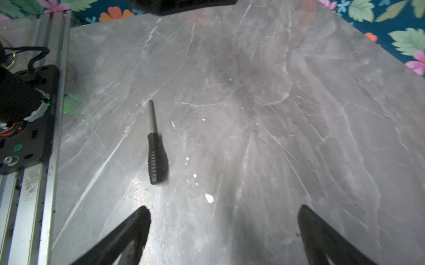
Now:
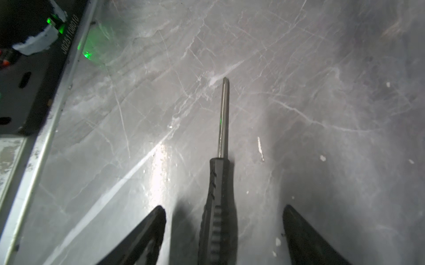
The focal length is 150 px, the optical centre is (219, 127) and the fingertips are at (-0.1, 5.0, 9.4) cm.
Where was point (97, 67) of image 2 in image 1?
[75, 117]
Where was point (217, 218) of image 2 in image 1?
[153, 155]
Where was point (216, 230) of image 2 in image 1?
[153, 161]
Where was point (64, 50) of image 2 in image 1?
[52, 113]
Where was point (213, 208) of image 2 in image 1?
[151, 152]
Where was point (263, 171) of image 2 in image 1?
[176, 134]
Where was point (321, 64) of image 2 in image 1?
[198, 79]
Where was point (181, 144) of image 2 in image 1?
[133, 137]
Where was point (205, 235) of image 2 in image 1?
[149, 165]
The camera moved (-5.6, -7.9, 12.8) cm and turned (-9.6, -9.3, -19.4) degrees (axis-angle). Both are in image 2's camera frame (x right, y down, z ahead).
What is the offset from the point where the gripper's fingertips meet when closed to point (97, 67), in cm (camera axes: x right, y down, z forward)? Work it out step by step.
Match in image 1: (75, 117)
Lens distortion: small
With the camera's turn undone = (75, 117) rotated by (9.6, 9.3, 19.4) degrees = (124, 54)
Shift in x = 124 − 97 = 27 px
Pixels from centre = 124 − 219 = -95 px
Depth = (focal length × move right − pixels from centre × move ahead) ÷ shift = (150 × (-5.6) − (-95) × 12.8) ÷ 27 = (-840 − (-1216)) ÷ 27 = 376 ÷ 27 = 13.9 cm
Right of the camera ≈ -11.4 cm
Down from the camera ≈ -5.3 cm
From the fingertips = (right, down, depth) − fingertips = (-11.4, -5.3, 13.9) − (-0.1, 5.0, 9.4) = (-11.3, -10.3, 4.5) cm
Between the fingers? no
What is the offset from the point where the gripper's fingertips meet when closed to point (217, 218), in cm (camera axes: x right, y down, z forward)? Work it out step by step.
Match in image 1: (153, 155)
Lens distortion: small
With the camera's turn undone = (153, 155) rotated by (9.6, 9.3, 19.4) degrees = (179, 111)
Shift in y = 111 − 218 = -107 px
Pixels from centre = 111 − 127 = -16 px
Depth = (focal length × move down − pixels from centre × move ahead) ÷ shift = (150 × (-7.9) − (-16) × 12.8) ÷ (-107) = (-1185 − (-204.8)) ÷ (-107) = -980.2 ÷ (-107) = 9.2 cm
Right of the camera ≈ -0.1 cm
Down from the camera ≈ 5.3 cm
From the fingertips = (right, down, depth) − fingertips = (-0.1, 5.3, 9.2) − (-0.1, 5.0, 9.4) = (0.0, 0.3, -0.2) cm
Between the fingers? yes
